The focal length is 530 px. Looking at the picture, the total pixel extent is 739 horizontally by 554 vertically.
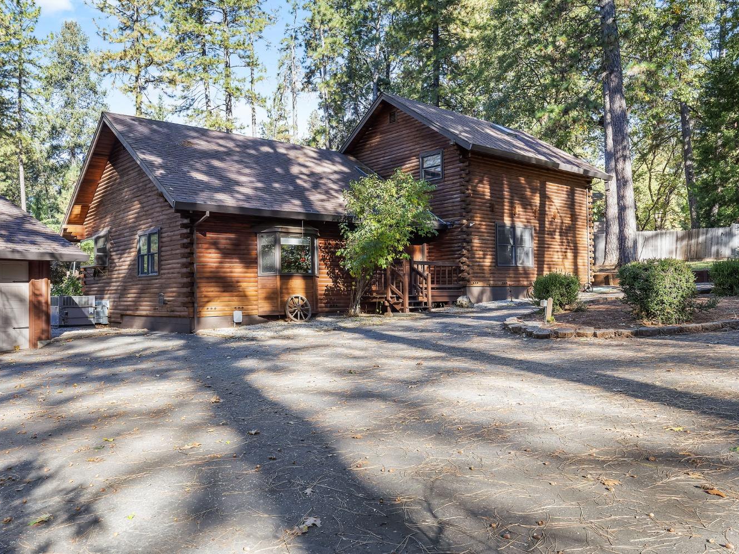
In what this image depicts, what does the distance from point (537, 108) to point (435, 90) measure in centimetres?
590

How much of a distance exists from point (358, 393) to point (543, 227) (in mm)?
16219

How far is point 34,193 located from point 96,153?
40.7 metres

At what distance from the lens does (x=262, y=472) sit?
151 inches

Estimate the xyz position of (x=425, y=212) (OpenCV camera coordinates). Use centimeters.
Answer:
(159, -186, 1524)

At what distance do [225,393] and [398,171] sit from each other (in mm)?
10356

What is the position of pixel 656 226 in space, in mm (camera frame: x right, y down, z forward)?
(24624, -4345, 46230)

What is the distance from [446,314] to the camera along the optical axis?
593 inches

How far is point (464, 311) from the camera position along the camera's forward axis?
15445 mm

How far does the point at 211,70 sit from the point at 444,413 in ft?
101

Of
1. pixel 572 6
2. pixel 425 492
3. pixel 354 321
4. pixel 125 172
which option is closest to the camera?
pixel 425 492

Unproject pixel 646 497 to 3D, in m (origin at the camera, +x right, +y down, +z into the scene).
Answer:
(1.64, 1.31, 3.18)

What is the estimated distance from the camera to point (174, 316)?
1455 cm

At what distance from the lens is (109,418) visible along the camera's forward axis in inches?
215

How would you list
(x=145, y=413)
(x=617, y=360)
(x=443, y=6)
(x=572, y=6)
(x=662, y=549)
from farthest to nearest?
1. (x=443, y=6)
2. (x=572, y=6)
3. (x=617, y=360)
4. (x=145, y=413)
5. (x=662, y=549)

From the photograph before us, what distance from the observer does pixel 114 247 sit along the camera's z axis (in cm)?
1799

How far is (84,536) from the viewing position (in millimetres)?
2997

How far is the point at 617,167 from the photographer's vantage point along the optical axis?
69.3 feet

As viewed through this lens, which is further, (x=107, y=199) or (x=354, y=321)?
(x=107, y=199)

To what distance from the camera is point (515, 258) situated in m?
19.5

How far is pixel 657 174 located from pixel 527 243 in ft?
108

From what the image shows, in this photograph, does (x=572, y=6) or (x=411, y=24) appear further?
(x=411, y=24)

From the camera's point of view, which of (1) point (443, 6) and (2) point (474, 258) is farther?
(1) point (443, 6)
